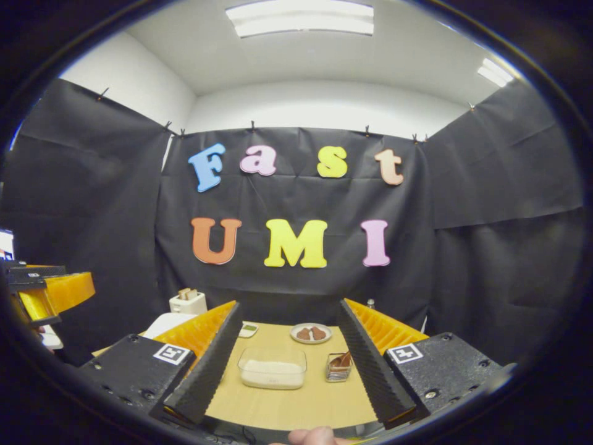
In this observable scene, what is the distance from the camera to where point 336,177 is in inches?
50.04

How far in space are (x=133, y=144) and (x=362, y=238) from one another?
5.389ft

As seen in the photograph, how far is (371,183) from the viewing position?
4.134 ft

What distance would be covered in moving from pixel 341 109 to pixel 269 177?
1250 millimetres

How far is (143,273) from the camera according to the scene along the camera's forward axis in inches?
34.32

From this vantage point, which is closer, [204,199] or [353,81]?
[204,199]

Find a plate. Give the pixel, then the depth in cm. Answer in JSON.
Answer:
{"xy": [311, 334], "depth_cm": 81.7}

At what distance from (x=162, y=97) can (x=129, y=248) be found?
1755 mm

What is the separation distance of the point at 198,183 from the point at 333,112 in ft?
4.831

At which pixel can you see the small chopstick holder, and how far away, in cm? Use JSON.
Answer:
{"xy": [338, 368], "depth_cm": 43.4}

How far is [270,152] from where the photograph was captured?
1.261 meters

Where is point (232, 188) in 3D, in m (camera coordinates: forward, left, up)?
(1.178, 0.395, 0.243)

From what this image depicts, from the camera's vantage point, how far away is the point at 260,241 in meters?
1.136

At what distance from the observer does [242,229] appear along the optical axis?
1.136 metres

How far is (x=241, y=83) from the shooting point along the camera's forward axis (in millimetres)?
1831

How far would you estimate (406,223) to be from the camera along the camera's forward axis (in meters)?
1.178

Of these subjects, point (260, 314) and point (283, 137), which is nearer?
point (260, 314)

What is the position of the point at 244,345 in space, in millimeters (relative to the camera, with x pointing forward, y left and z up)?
(676, 213, -592)

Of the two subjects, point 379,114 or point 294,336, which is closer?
point 294,336

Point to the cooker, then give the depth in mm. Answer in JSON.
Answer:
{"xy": [166, 322], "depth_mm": 475}
